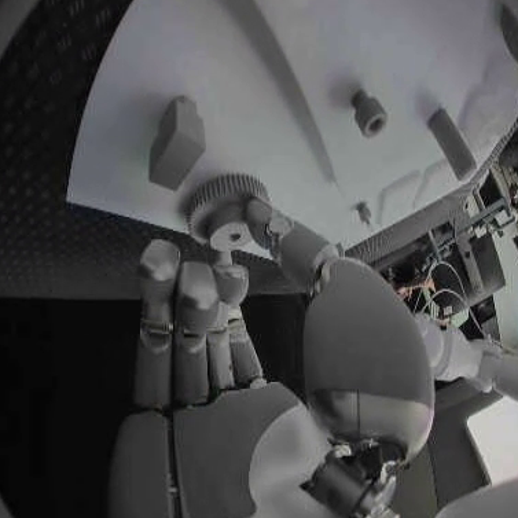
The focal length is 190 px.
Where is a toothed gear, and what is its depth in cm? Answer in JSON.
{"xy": [224, 193], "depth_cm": 10.4}
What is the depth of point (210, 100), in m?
0.062
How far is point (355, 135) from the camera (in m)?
0.086
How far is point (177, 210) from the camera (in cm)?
11.5
